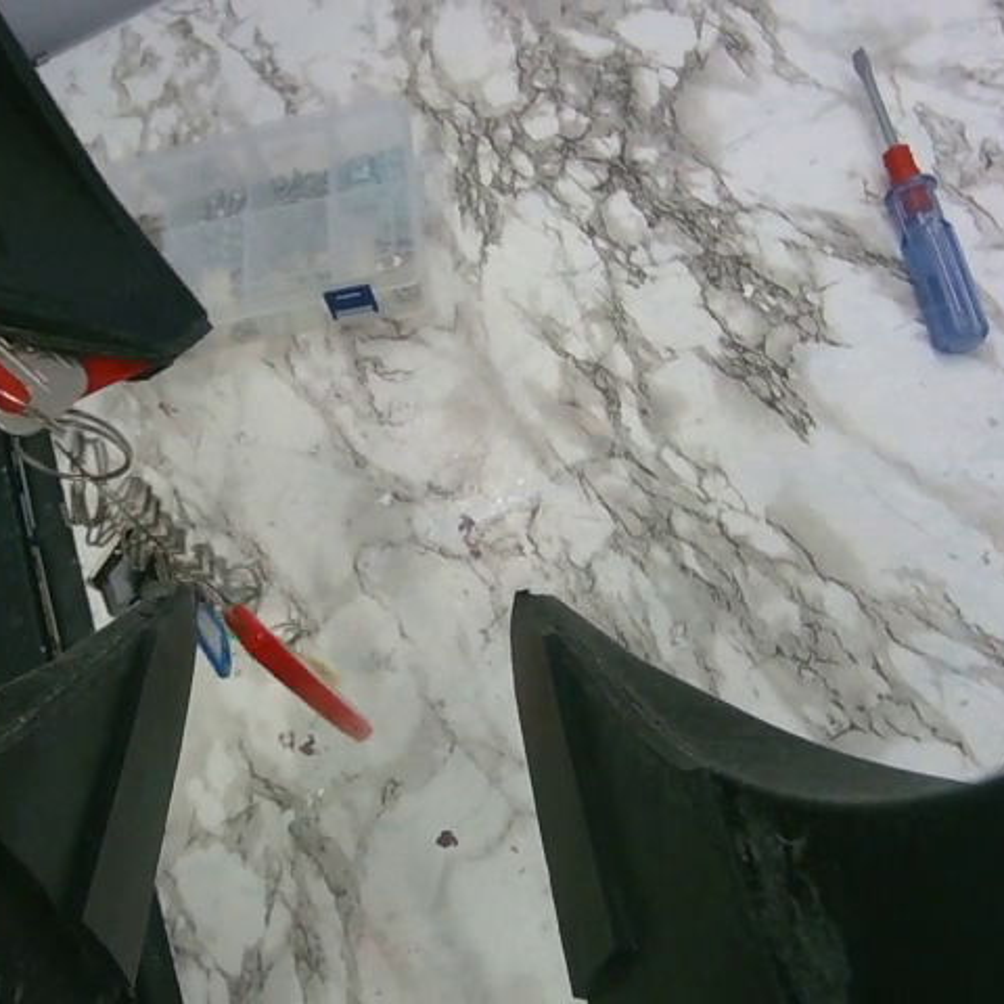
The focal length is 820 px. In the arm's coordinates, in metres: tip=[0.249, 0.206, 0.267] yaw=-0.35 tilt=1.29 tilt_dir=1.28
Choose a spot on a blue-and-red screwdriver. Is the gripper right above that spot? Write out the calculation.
Blue-and-red screwdriver: at (933, 256)
Where the gripper would land: (485, 769)
Error right in the image ≈ 0.238 m
Error up in the image ≈ 0.232 m
Image right, in the arm's axes = (cos(yaw), sin(yaw)) = (cos(-0.35), sin(-0.35)) = (0.939, -0.343)
Image up, in the arm's axes = (-sin(yaw), cos(yaw)) = (0.343, 0.939)
Move = error right × image right + error up × image up = 0.238 × (0.939, -0.343) + 0.232 × (0.343, 0.939) = (0.303, 0.136) m
New position = tip + move = (0.249, 0.206) + (0.303, 0.136) = (0.552, 0.342) m
Length of the move = √(0.303² + 0.136²) = 0.332 m
Lined up (within 0.02 m)? 0.332 ≥ 0.02, so no
